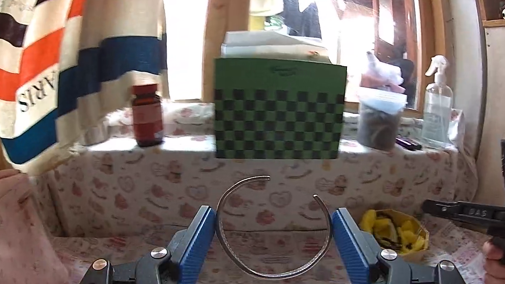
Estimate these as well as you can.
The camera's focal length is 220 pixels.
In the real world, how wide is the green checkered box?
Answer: ~16.5cm.
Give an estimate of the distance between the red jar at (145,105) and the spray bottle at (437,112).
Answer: ~56.7cm.
